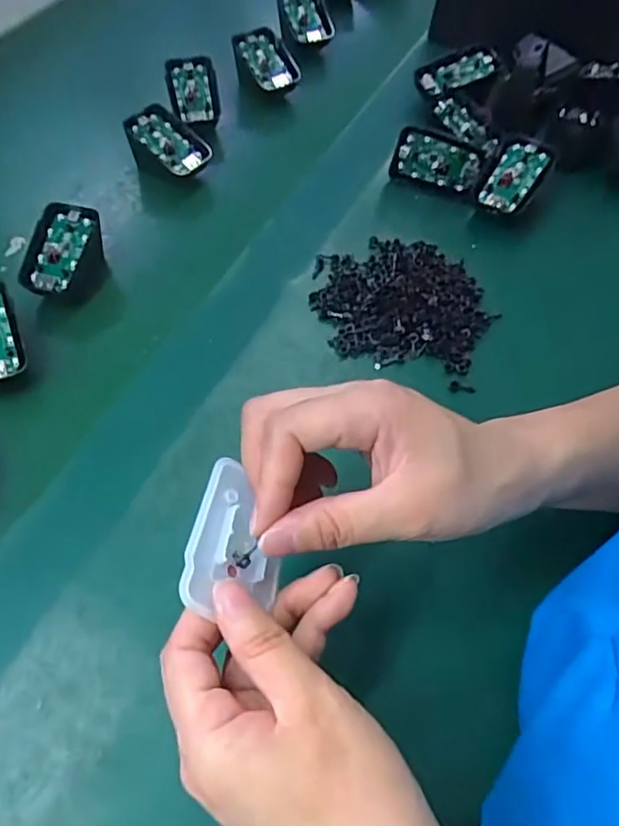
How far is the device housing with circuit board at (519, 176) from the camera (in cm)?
46.5
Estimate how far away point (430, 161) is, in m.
0.47
